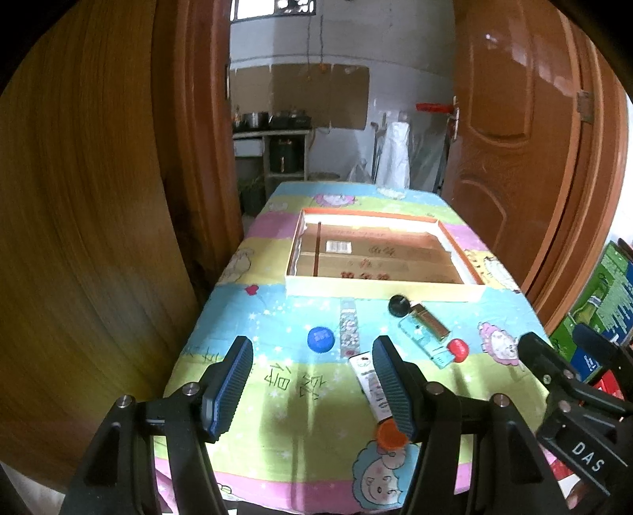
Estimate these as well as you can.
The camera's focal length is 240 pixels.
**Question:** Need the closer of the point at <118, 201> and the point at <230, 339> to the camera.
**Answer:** the point at <118, 201>

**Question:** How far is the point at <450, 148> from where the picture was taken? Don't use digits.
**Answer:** one thousand fifty-two millimetres

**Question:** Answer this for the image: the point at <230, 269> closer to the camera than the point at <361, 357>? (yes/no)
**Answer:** no

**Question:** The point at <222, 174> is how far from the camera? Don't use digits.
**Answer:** three hundred forty-one millimetres

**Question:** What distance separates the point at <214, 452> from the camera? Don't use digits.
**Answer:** one hundred sixty-one millimetres

